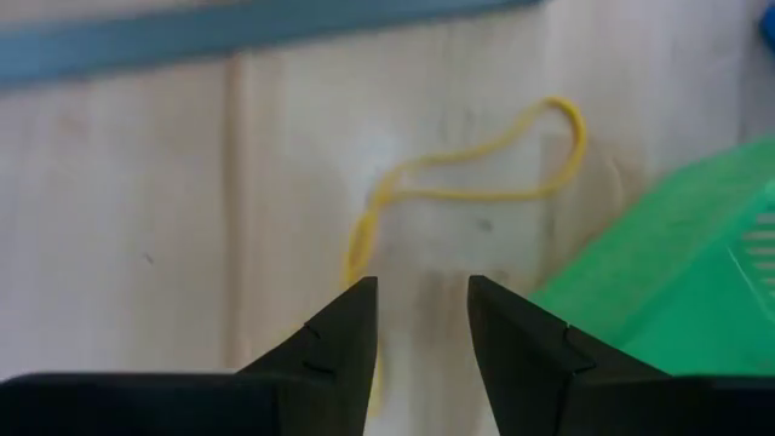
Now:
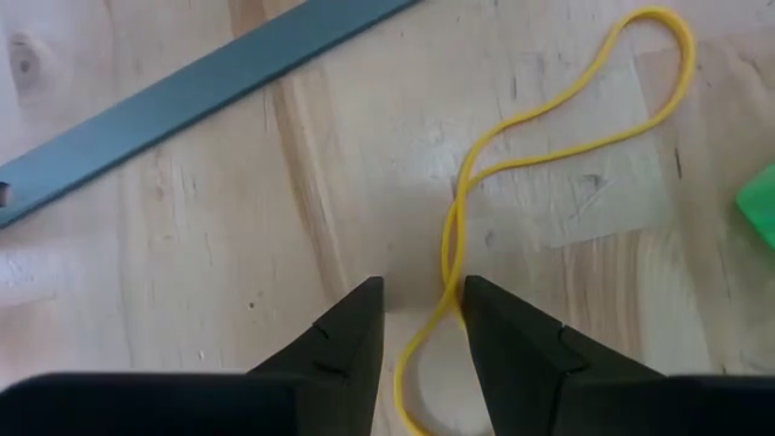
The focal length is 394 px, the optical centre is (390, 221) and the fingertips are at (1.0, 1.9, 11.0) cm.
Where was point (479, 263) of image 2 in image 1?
[377, 269]
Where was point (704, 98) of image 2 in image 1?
[581, 183]
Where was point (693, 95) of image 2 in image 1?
[574, 180]
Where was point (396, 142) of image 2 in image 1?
[330, 146]
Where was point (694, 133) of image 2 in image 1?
[568, 209]
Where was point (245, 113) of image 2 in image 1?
[195, 72]
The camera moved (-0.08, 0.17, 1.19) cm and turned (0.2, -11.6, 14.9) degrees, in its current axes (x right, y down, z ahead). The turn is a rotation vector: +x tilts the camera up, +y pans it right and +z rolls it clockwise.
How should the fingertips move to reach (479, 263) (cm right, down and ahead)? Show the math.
Same point in image 1: (377, 269)
Lens distortion: small
Without the rotation = (377, 269) rotated by (-0.2, 11.6, -14.9) degrees = (470, 263)
Parallax in x = 470 - 479 = -9 px, too small to triangulate
Depth by eye ≈ 11.0 cm
Right of the camera = (x - centre x) · depth / focal length = (479 - 390) · 11.0 / 394 = 2.5 cm
Down from the camera = (y - centre y) · depth / focal length = (263 - 221) · 11.0 / 394 = 1.2 cm
From the fingertips = (right, down, depth) - fingertips = (2.5, 1.2, 11.0) - (1.0, 1.9, 11.0) = (1.5, -0.7, 0.0) cm
Is that point where the fingertips would close? yes
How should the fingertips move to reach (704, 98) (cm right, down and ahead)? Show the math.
Same point in image 1: (581, 183)
Lens distortion: small
Without the rotation = (581, 183) rotated by (-0.2, 11.6, -14.9) degrees = (672, 114)
Parallax in x = 672 - 704 = -32 px
Pixels from centre = 672 - 390 = 282 px
Depth = (focal length · move right - pixels from centre · move ahead) / parallax = (394 · (-0.08) - 282 · 1.19) / (-32) = (-31.52 - 335.58) / (-32) = -367.1 / (-32) = 11.5 cm
Right of the camera = (x - centre x) · depth / focal length = (704 - 390) · 11.5 / 394 = 9.2 cm
Down from the camera = (y - centre y) · depth / focal length = (98 - 221) · 11.5 / 394 = -3.6 cm
From the fingertips = (right, down, depth) - fingertips = (9.2, -3.6, 11.5) - (1.0, 1.9, 11.0) = (8.2, -5.5, 0.5) cm
Is that point where the fingertips would close? no
